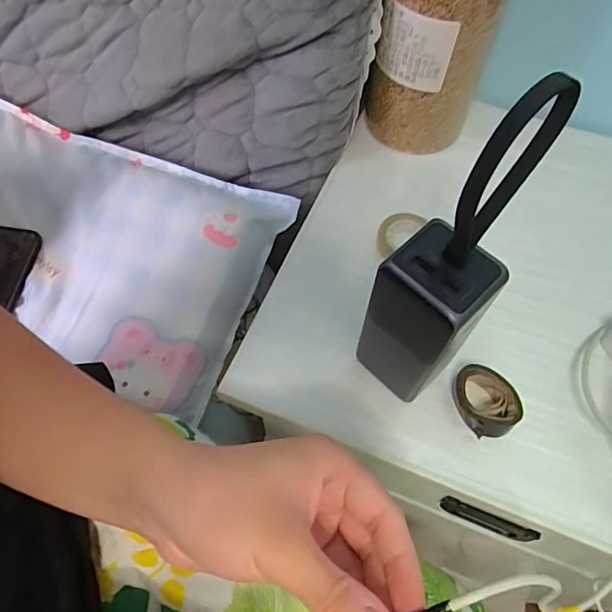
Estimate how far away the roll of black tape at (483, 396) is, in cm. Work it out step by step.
Endpoints: (461, 368), (510, 430)
True size ≈ 5.5 cm
Apparent size = √((510 - 461)² + (430 - 368)²) = 79 px
Focal length ≈ 490 px
Depth = focal length · true size / apparent size = 490 · 5.5 / 79 = 34.1 cm
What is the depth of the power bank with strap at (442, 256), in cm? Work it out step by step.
Endpoints: (578, 82), (371, 373)
True size ≈ 19.8 cm
Apparent size = √((578 - 371)² + (373 - 82)²) = 357 px
Depth = focal length · true size / apparent size = 490 · 19.8 / 357 = 27.2 cm
